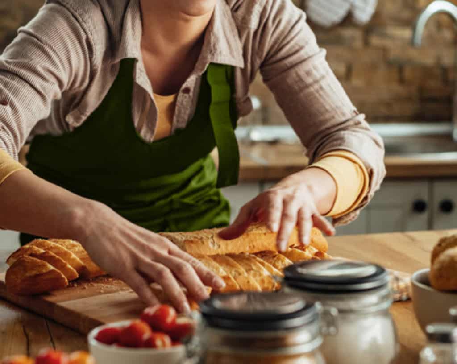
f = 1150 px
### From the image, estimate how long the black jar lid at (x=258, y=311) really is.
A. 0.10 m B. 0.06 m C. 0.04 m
A

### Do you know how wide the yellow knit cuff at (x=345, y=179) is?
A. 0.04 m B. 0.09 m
B

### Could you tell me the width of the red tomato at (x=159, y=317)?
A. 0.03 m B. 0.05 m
A

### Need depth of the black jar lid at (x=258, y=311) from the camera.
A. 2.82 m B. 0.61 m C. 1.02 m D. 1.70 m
C

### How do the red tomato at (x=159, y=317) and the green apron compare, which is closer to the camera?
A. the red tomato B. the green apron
A

